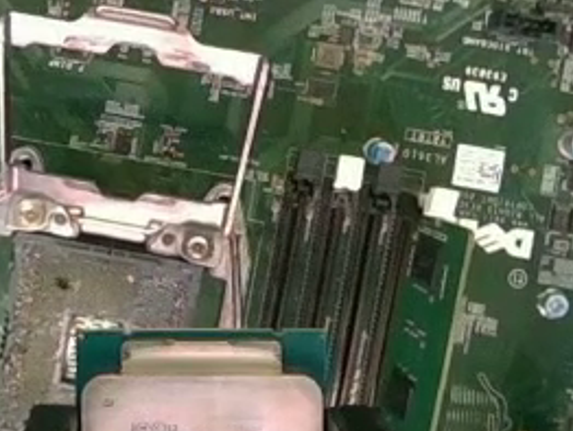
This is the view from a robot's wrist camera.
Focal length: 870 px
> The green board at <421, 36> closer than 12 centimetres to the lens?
No
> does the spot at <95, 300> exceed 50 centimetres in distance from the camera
No
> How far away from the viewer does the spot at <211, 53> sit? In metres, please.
Its depth is about 0.23 metres.
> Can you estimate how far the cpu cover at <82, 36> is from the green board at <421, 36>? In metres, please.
~0.09 metres
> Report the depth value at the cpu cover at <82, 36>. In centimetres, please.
Roughly 23 centimetres.
